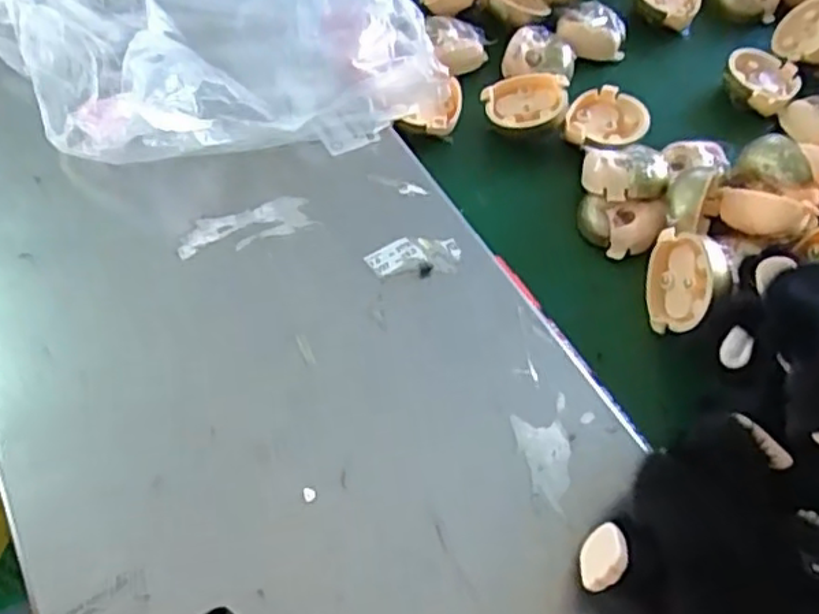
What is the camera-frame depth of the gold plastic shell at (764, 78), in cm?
50.6
